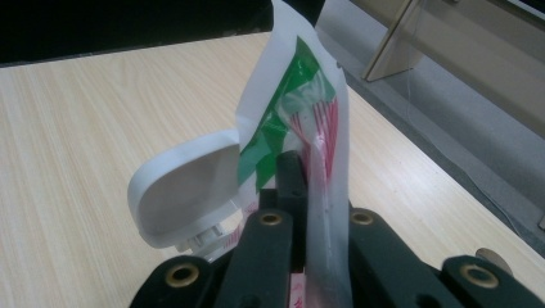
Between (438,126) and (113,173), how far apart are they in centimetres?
179.8

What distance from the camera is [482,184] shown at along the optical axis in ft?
4.718

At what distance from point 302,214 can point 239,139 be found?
5.5cm

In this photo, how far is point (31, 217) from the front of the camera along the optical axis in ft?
0.850

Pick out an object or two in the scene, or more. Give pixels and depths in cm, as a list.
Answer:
- bag (288, 102): 9.8 cm
- lid (187, 186): 13.7 cm

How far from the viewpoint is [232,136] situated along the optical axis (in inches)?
4.71

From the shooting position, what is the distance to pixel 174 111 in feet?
1.261

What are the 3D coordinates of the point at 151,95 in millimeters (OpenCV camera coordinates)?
(-170, -82, 391)

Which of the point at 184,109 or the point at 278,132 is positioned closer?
the point at 278,132

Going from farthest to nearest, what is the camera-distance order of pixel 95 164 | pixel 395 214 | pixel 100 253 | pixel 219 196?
pixel 395 214 > pixel 95 164 > pixel 100 253 > pixel 219 196

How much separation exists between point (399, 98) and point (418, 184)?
1505mm

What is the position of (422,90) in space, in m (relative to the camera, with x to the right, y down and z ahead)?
(1.008, -0.427, 1.865)

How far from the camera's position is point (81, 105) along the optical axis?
352 millimetres

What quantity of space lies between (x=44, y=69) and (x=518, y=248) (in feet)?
2.253

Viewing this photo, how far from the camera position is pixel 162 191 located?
12.5 centimetres

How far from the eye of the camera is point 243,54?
1.651 feet

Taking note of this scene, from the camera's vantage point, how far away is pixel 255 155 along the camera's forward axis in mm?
123

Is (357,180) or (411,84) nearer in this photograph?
(357,180)
